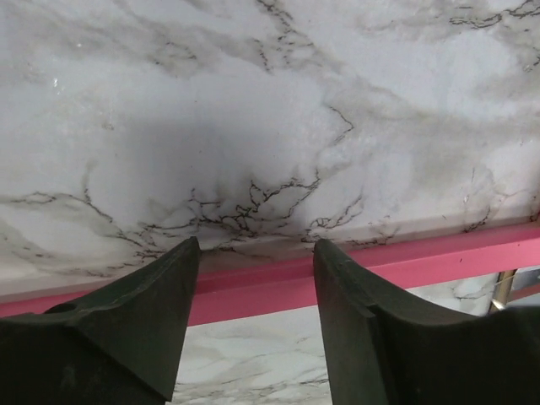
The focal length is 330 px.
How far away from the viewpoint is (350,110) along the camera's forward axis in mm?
131

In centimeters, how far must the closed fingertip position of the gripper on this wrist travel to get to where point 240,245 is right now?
1.1

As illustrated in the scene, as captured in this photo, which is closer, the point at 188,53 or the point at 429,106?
the point at 188,53

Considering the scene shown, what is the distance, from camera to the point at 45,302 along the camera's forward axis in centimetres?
14.8

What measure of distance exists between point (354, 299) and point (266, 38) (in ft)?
0.292

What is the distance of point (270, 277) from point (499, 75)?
13.0 centimetres

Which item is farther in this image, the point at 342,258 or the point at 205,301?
the point at 205,301

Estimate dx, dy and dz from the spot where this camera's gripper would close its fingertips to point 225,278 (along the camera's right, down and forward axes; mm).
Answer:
(-15, 14, 5)

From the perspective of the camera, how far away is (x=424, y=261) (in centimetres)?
16.2

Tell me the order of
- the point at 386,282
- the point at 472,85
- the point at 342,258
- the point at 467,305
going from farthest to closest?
1. the point at 467,305
2. the point at 472,85
3. the point at 342,258
4. the point at 386,282

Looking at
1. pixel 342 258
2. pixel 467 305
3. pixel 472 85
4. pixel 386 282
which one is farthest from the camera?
pixel 467 305

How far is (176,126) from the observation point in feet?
0.400

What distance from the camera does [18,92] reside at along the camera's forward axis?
0.107 meters

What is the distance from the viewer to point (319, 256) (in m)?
0.132

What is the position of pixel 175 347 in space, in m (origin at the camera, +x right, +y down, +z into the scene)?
(-0.033, 0.048, 0.111)

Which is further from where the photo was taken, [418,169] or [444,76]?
[418,169]

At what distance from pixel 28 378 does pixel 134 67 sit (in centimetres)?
9.5

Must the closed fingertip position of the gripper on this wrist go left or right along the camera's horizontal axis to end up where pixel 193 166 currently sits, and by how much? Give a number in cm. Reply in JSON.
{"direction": "left", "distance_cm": 2.5}

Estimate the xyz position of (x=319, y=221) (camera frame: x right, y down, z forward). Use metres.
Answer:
(0.022, 0.007, 0.158)

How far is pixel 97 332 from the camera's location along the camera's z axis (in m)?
0.061

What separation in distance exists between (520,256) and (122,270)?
0.648 feet

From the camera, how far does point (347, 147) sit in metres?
0.140

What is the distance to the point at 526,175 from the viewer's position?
6.57 inches

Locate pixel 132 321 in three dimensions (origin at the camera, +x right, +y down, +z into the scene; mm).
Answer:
(-33, 27, 77)

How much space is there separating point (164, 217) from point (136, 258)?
0.026 metres

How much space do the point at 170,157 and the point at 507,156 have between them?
156 millimetres

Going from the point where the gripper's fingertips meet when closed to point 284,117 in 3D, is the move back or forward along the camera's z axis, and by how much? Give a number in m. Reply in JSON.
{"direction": "back", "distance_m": 0.021}
